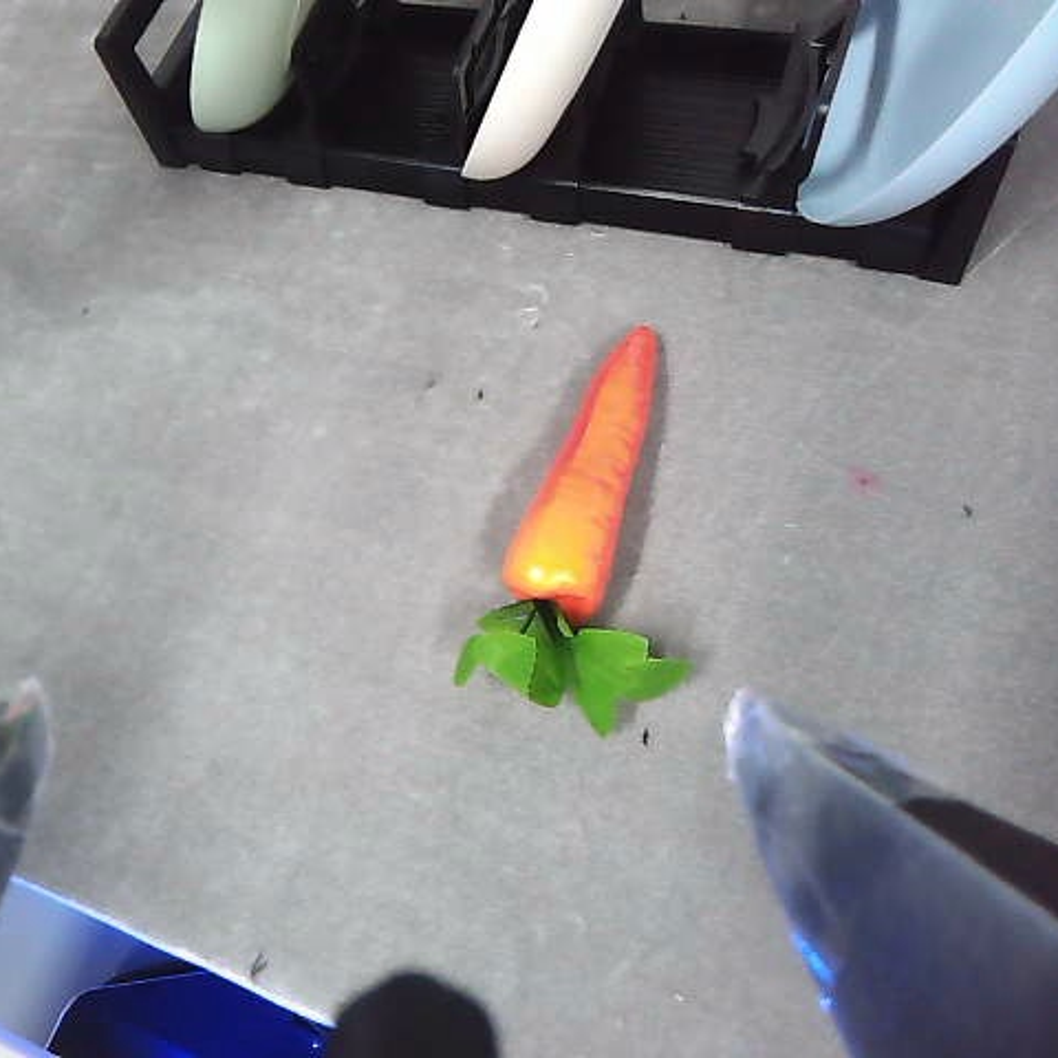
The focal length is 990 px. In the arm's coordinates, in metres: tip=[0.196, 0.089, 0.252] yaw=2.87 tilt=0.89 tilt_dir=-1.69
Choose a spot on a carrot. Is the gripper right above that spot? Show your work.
Carrot: pixel (583, 488)
Spot straight below the gripper: (513, 935)
Gap right in the image ≈ 0.036 m
Gap up in the image ≈ 0.151 m
Image right, in the arm's axes = (cos(yaw), sin(yaw)) = (cos(2.87), sin(2.87)) = (-0.963, 0.268)
Image up, in the arm's axes = (-sin(yaw), cos(yaw)) = (-0.268, -0.963)
Move = gap right · image right + gap up · image up = 0.036 · (-0.963, 0.268) + 0.151 · (-0.268, -0.963) = (-0.075, -0.136) m
New position = tip + move = (0.196, 0.089) + (-0.075, -0.136) = (0.121, -0.047) m
Length of the move = √((-0.075)² + (-0.136)²) = 0.155 m
Lined up (within 0.02 m)? 0.155 ≥ 0.02, so no
